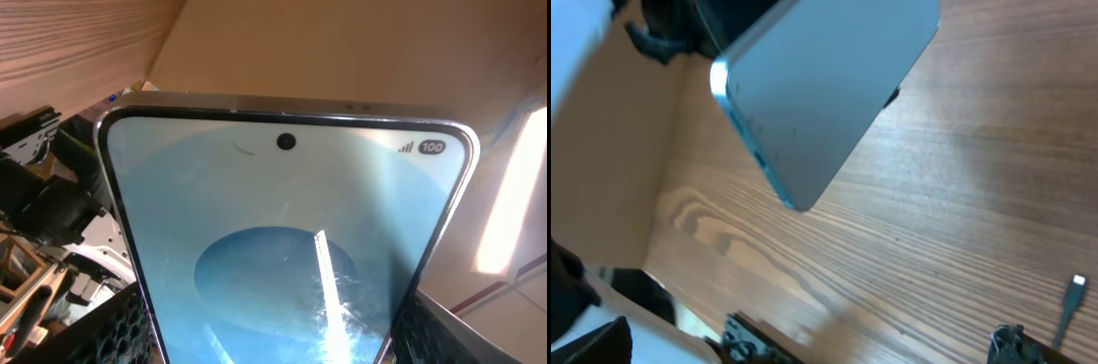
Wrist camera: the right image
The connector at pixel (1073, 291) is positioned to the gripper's right.
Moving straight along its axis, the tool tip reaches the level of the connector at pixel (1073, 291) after 7.9 inches.
